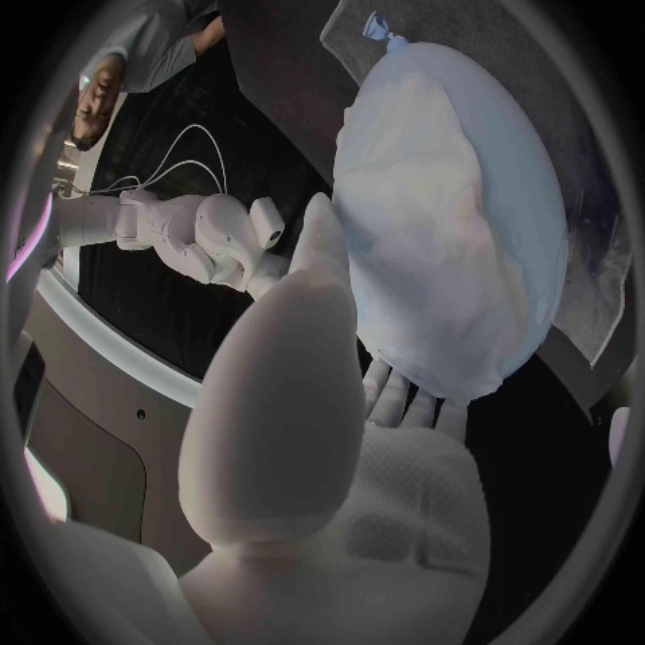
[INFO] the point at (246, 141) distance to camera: 75.4 centimeters.
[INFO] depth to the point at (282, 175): 91.0 centimeters.
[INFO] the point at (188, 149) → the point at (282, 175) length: 56.2 centimeters.
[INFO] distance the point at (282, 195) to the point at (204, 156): 49.5 centimeters.
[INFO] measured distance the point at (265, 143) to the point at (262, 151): 4.1 centimeters.
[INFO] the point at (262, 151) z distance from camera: 80.9 centimeters.
